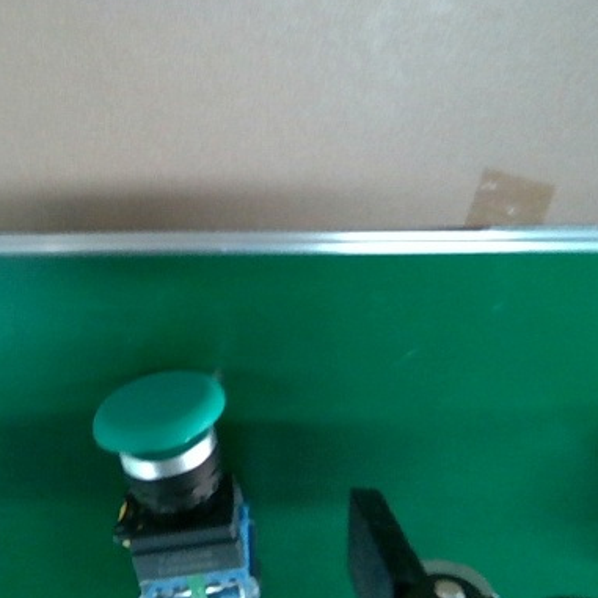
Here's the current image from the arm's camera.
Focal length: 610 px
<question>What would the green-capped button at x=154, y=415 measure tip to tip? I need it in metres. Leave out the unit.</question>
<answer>0.041</answer>
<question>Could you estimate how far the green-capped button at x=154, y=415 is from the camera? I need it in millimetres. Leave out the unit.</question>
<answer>182</answer>
